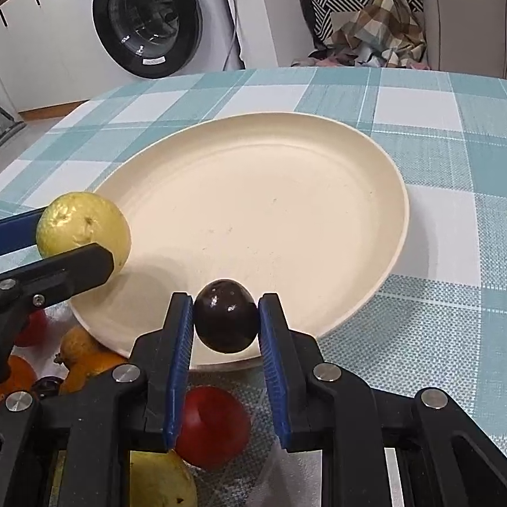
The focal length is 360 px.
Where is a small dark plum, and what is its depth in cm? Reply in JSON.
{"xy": [225, 323], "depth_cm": 11.2}
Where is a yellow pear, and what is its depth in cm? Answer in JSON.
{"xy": [161, 503], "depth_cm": 7.9}
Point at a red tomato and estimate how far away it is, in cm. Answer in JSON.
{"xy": [213, 427], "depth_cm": 10.6}
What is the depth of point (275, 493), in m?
0.103
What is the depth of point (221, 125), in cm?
26.6
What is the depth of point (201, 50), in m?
1.155
